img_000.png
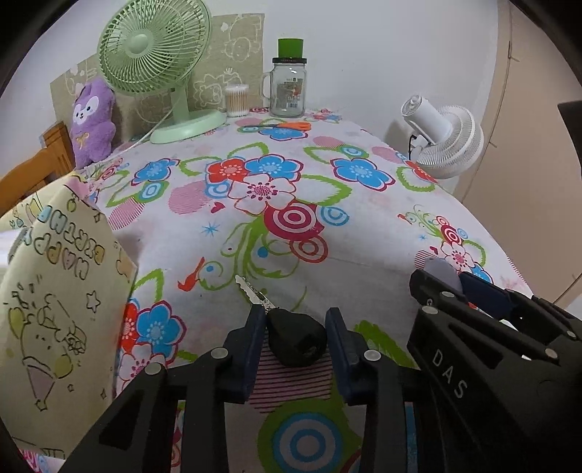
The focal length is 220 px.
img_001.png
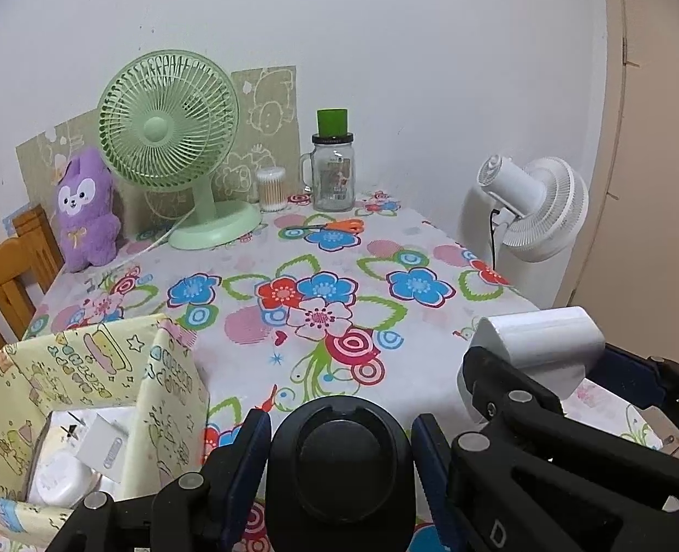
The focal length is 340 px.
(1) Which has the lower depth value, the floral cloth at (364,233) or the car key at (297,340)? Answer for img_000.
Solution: the car key
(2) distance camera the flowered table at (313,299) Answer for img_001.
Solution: about 384 mm
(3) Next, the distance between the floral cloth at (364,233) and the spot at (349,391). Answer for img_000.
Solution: about 145 mm
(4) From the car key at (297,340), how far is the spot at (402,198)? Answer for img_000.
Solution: about 201 mm
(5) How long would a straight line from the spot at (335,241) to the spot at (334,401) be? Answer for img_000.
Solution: about 119 mm
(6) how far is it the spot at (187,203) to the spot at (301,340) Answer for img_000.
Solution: about 178 mm
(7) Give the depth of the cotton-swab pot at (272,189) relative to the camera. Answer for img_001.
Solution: about 612 mm
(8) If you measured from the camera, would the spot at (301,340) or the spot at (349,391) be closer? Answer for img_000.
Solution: the spot at (349,391)
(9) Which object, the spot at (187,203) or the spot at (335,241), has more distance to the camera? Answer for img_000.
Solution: the spot at (187,203)
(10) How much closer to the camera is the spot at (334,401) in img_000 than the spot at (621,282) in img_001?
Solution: 810 mm
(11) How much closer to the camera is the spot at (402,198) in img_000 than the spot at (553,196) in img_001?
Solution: 429 mm
